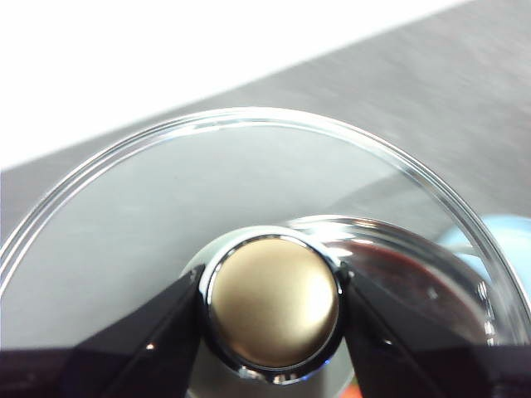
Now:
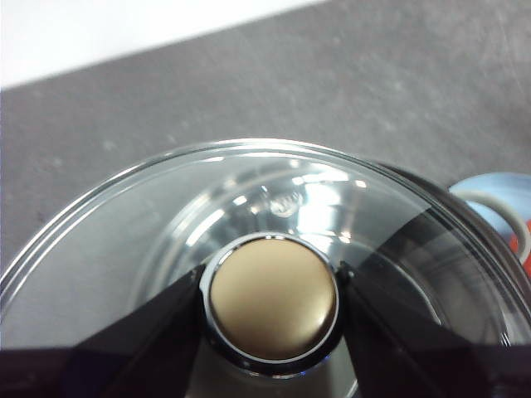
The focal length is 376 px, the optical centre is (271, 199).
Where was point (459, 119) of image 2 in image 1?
[452, 163]
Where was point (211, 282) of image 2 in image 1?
moved
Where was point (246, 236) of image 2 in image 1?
moved
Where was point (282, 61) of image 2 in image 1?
hidden
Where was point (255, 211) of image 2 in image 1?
hidden
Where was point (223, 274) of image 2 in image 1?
moved
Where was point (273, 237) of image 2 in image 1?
moved
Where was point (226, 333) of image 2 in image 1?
moved
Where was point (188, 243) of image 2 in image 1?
hidden
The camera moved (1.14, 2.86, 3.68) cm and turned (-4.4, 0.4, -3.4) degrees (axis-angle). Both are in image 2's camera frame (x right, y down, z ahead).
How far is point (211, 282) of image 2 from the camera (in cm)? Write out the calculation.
In image 1: it moved, so can't triangulate
Depth by eye ≈ 10.7 cm
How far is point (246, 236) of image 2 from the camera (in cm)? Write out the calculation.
In image 1: it moved, so can't triangulate
Depth by eye ≈ 11.3 cm
